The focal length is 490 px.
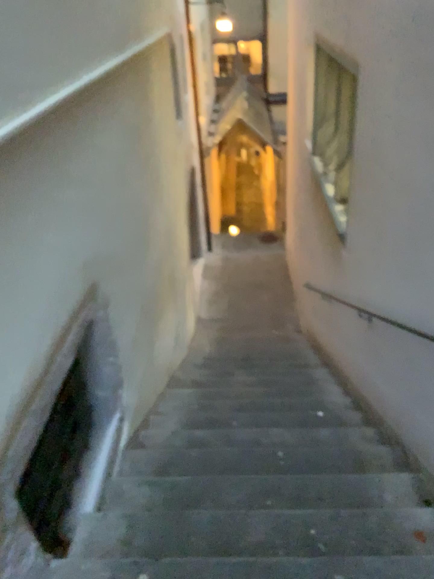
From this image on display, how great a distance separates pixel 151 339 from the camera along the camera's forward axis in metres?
3.82

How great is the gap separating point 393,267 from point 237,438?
1445 mm

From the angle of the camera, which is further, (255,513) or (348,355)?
(348,355)

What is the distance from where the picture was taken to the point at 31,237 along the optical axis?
5.73 feet

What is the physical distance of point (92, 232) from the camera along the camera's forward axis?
242 centimetres

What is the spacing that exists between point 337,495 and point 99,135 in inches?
85.7

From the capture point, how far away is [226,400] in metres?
4.07

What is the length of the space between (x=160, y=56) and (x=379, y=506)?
4.03 meters

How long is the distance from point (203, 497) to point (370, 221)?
202 cm

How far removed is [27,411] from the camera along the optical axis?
1.68 metres

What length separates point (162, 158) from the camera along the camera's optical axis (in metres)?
4.48

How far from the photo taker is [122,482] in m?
2.62

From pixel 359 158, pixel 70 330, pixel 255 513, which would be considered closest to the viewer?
pixel 70 330

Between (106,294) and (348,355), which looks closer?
(106,294)

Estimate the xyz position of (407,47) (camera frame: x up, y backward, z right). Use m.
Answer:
(1.18, -2.44, 0.95)

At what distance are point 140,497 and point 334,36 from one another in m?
3.99

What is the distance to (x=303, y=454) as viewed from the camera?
112 inches

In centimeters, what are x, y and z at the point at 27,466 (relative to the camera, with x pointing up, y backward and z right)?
(-71, -189, -73)

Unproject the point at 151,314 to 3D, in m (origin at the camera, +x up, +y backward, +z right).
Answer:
(-0.24, -3.80, -0.50)

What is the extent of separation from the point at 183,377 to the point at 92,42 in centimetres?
331

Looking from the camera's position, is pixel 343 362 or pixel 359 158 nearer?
pixel 359 158

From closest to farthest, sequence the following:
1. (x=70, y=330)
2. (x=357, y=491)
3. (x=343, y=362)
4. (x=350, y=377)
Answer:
(x=70, y=330) → (x=357, y=491) → (x=350, y=377) → (x=343, y=362)

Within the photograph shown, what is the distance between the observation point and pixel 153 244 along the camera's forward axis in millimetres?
3893
